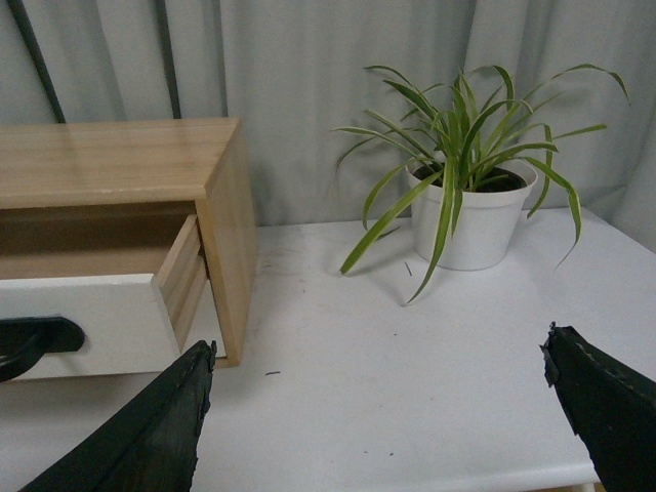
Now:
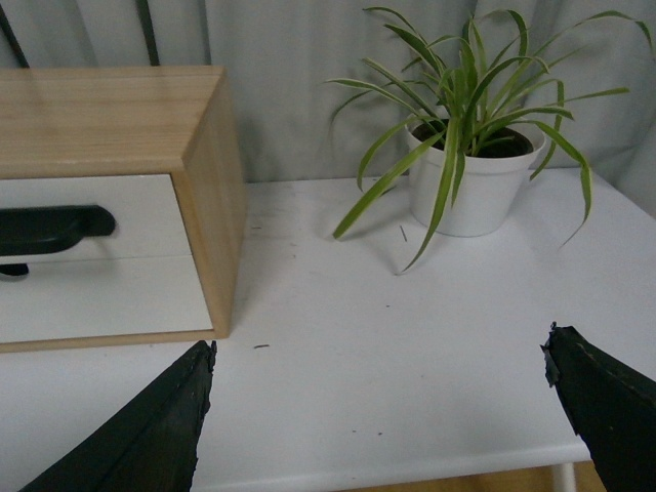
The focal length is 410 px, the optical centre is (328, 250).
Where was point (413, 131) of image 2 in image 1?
[414, 173]
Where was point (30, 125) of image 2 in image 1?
[69, 165]
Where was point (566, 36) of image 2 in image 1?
[548, 86]
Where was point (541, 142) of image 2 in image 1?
[533, 179]
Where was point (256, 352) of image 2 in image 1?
[268, 378]
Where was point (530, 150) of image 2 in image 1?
[523, 185]
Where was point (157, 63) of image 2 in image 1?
[179, 116]
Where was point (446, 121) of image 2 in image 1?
[443, 163]
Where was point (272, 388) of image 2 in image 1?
[283, 412]
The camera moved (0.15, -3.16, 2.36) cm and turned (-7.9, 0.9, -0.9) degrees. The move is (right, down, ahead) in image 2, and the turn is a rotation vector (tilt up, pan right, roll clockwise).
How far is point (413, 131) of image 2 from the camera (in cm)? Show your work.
Match in image 1: (414, 173)
Lens distortion: small
Corrected for the turn = (414, 173) rotated by (7.9, -0.9, 0.9) degrees = (412, 114)
Shift in y = 114 − 131 = -17 px
Pixels from centre = 114 − 250 = -136 px
Depth = (focal length × move down − pixels from centre × move ahead) ÷ shift = (410 × (-3.16) − (-136) × 2.36) ÷ (-17) = (-1295.6 − (-320.96)) ÷ (-17) = -974.64 ÷ (-17) = 57.3 cm
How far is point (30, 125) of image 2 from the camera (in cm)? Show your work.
Match in image 1: (69, 165)
Lens distortion: small
Corrected for the turn = (69, 165) rotated by (7.9, -0.9, 0.9) degrees = (51, 98)
Shift in y = 98 − 125 = -27 px
Pixels from centre = 98 − 250 = -152 px
Depth = (focal length × move down − pixels from centre × move ahead) ÷ shift = (410 × (-3.16) − (-152) × 2.36) ÷ (-27) = (-1295.6 − (-358.72)) ÷ (-27) = -936.88 ÷ (-27) = 34.7 cm
